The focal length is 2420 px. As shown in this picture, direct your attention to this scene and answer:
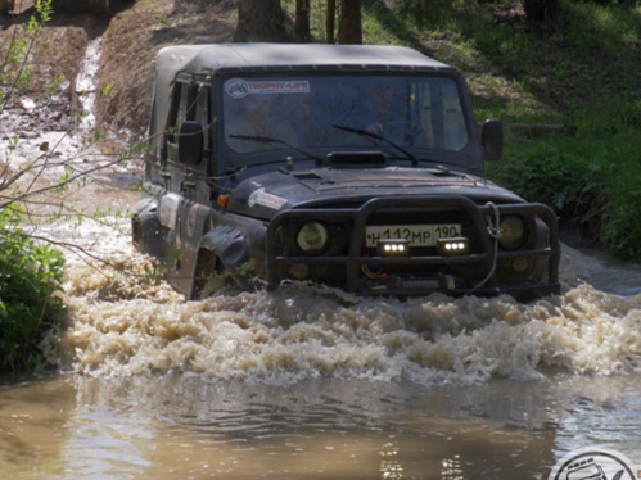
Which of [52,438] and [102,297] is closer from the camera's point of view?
[52,438]

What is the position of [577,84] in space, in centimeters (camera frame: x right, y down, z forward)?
(403, -245, 3792)

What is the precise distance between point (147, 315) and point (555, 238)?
249cm

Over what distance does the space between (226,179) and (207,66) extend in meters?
1.06

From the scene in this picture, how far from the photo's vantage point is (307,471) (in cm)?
1035

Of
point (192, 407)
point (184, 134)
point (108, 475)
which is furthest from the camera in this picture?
point (184, 134)

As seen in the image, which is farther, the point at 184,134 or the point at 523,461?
the point at 184,134

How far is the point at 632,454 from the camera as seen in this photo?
1073 cm

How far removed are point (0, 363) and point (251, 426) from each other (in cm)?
268

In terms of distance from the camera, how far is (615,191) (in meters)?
22.4

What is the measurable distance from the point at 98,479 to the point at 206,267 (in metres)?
5.12

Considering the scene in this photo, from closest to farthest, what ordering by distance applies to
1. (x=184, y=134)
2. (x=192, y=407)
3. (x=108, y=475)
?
(x=108, y=475)
(x=192, y=407)
(x=184, y=134)

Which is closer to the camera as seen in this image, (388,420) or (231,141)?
(388,420)

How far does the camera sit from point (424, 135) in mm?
15672

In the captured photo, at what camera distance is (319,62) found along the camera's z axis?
51.2 ft

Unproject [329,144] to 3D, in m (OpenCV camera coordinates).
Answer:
(0.06, -0.60, 15.23)

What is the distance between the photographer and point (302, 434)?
37.7 ft

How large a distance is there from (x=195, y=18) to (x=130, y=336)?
1071 inches

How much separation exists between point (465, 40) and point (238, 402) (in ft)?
95.4

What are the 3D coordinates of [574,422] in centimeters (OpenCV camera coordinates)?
(124, 90, 1183)

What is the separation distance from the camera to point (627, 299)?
1615 cm

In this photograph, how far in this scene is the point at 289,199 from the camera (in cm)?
1370

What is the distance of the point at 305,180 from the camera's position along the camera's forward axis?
14302 mm
